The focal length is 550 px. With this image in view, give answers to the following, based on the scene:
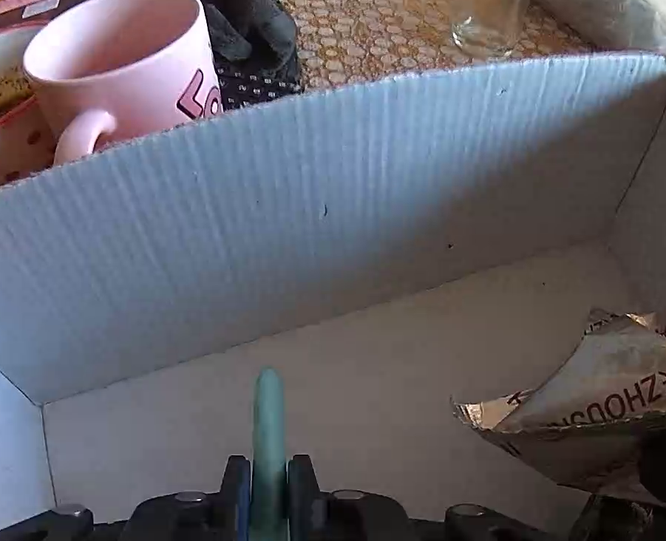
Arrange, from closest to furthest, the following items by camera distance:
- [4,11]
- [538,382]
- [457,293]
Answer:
1. [538,382]
2. [457,293]
3. [4,11]

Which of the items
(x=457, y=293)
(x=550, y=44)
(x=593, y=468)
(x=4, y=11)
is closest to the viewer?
(x=593, y=468)

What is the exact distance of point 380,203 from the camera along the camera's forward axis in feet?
0.605

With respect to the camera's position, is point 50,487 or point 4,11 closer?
point 50,487

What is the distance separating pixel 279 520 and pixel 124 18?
227 millimetres

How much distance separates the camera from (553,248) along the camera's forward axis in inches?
9.68

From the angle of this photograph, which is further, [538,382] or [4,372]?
[538,382]

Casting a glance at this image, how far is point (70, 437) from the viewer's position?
0.640 ft

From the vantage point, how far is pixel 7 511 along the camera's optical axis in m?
0.139

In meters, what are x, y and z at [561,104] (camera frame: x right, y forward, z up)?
(0.079, 0.173, 0.058)

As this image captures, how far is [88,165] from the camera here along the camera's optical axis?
0.434 ft

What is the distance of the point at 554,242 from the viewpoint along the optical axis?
0.793 ft

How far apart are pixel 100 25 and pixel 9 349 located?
0.158 m

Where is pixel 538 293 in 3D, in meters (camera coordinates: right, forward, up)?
(0.092, 0.237, -0.008)

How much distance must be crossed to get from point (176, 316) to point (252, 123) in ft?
0.267

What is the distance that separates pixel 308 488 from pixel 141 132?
162 millimetres

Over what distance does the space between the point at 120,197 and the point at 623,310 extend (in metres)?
0.215

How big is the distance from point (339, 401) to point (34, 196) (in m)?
0.132

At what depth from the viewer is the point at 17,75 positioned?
0.300 meters

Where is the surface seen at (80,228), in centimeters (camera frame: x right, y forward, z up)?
(-7.1, 14.6, 1.3)

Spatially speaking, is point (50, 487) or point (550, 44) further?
point (550, 44)

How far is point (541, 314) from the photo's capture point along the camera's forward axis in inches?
9.09

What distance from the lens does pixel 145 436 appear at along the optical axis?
0.647ft
